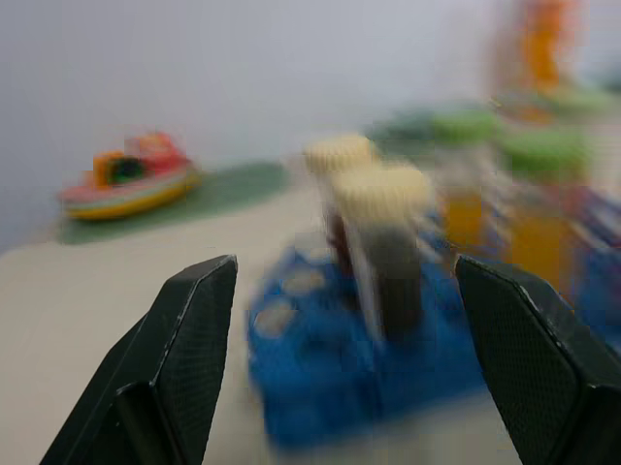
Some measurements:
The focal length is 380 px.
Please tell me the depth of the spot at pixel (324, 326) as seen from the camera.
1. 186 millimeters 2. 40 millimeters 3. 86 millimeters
1
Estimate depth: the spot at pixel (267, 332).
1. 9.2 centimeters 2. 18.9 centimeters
2
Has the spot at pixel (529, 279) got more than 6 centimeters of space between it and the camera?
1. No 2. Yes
2
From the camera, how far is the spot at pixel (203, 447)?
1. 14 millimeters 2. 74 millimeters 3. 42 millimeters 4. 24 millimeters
2
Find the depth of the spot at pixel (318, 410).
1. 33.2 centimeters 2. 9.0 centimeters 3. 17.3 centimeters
3
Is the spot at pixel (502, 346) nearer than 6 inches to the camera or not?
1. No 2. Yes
2
